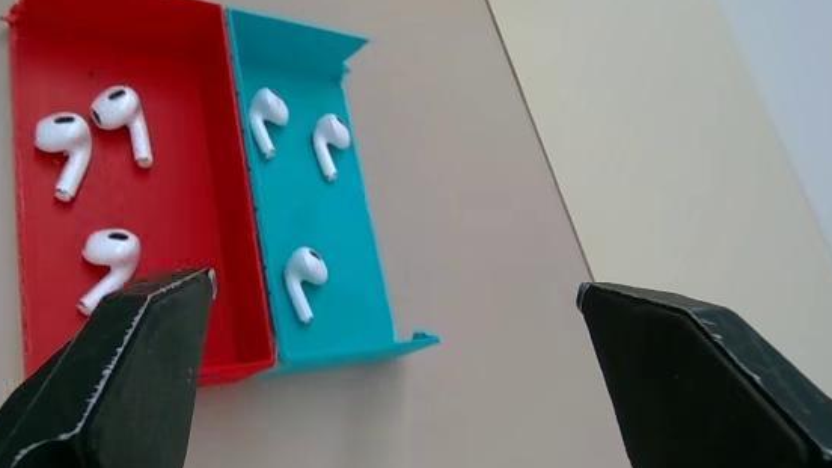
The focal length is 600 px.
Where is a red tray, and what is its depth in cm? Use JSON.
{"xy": [192, 221], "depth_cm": 24.0}
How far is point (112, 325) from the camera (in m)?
0.070
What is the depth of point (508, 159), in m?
0.373
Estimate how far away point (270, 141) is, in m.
0.269
